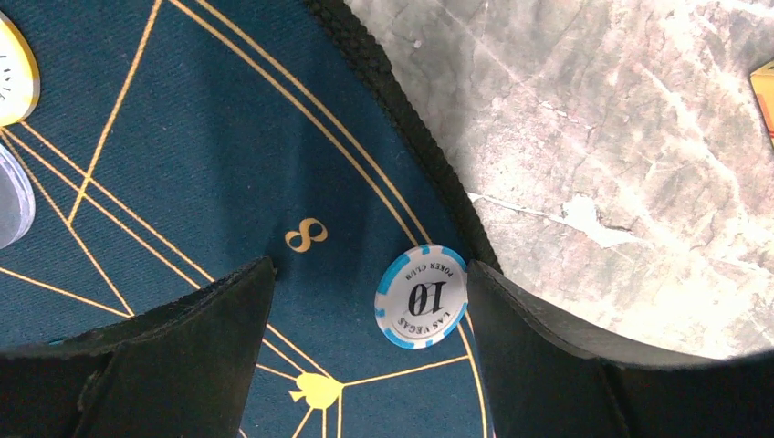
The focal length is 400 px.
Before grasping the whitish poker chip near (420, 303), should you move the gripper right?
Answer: yes
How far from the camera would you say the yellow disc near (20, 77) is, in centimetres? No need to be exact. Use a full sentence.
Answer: The depth of the yellow disc near (20, 77) is 12 cm.
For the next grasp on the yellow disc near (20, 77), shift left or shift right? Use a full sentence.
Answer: To grasp the yellow disc near (20, 77), the jaws have to slide left.
